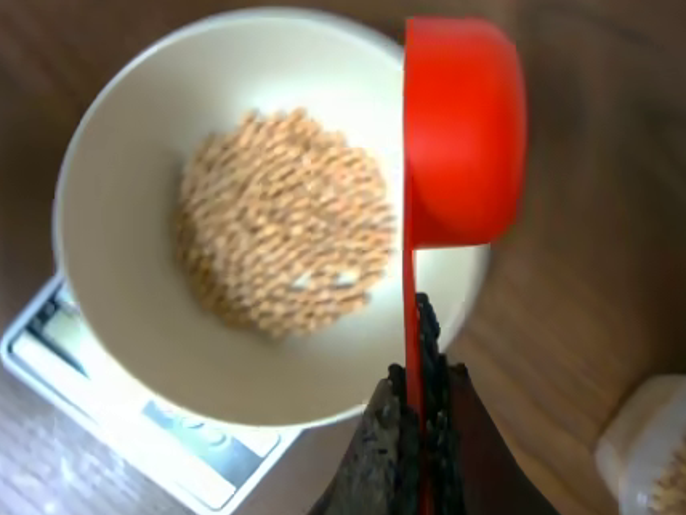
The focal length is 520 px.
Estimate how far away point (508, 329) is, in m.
0.33
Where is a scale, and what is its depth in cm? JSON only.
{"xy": [209, 461], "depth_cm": 27.8}
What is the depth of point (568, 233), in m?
0.34
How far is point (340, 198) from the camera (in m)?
0.27
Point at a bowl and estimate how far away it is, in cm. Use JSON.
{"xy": [265, 60], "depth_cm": 23.3}
